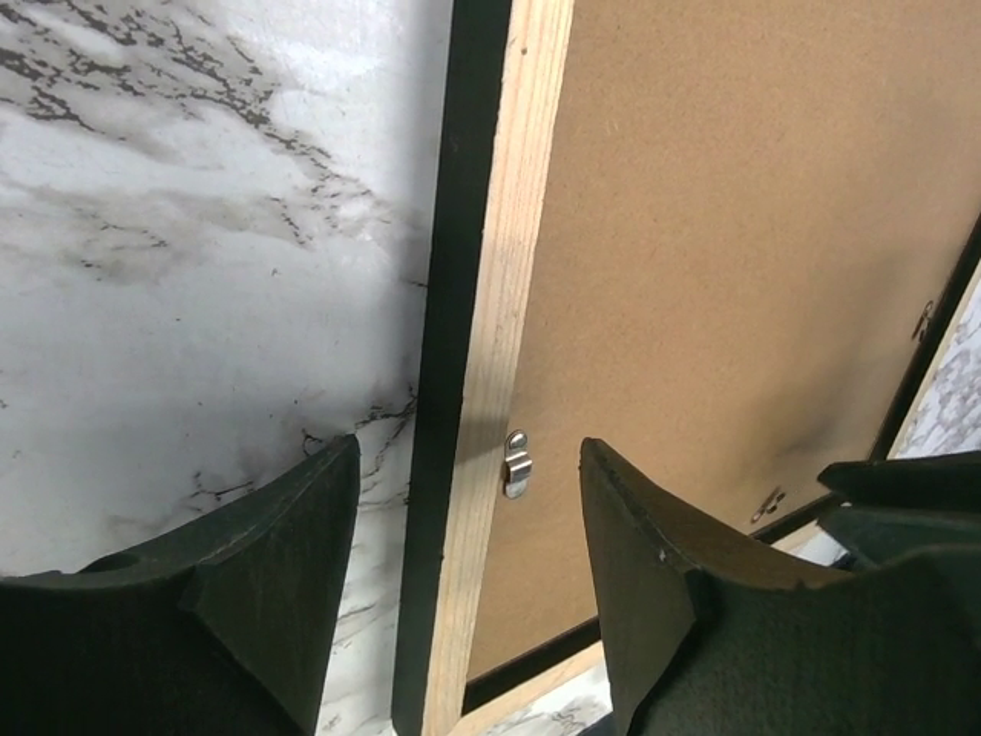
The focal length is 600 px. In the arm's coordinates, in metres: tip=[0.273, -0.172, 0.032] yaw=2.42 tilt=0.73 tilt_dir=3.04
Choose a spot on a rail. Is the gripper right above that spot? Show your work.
Rail: pixel (506, 232)
Spot straight below the gripper: (467, 450)
Error right in the picture: about 0.010 m
Error up in the picture: about 0.053 m
Picture right, in the arm's axes = (cos(yaw), sin(yaw)) = (cos(2.42), sin(2.42)) = (-0.751, 0.661)
Picture up, in the arm's axes = (-sin(yaw), cos(yaw)) = (-0.661, -0.751)
Move = error right * picture right + error up * picture up = 0.010 * (-0.751, 0.661) + 0.053 * (-0.661, -0.751) = (-0.043, -0.033) m
Goal = tip + move = (0.273, -0.172) + (-0.043, -0.033) = (0.230, -0.205) m
Distance to move = sqrt((-0.043)^2 + (-0.033)^2) = 0.054 m
Lined up (within 0.02 m)? 0.054 >= 0.02, so no
